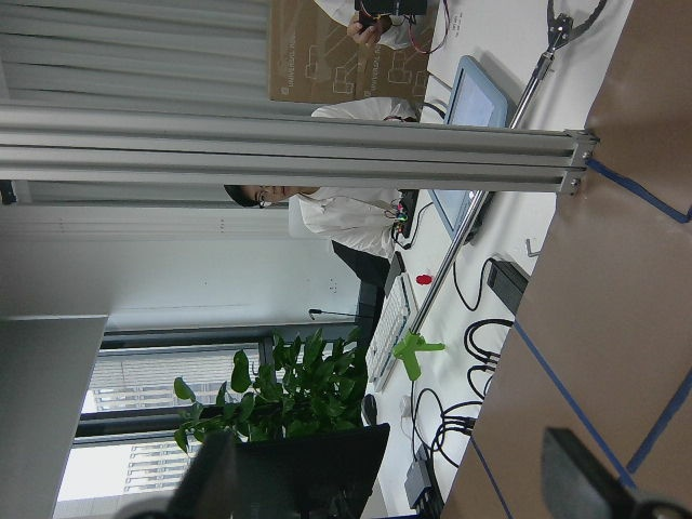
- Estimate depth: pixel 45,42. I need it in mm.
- around 2815 millimetres
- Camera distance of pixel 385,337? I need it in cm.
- around 137.4 centimetres
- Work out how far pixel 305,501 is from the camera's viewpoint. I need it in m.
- around 1.099 metres
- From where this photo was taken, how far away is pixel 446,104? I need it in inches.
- around 42.0 inches
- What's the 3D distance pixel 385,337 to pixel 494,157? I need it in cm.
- around 92.6 centimetres
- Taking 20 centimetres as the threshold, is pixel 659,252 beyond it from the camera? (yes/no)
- yes
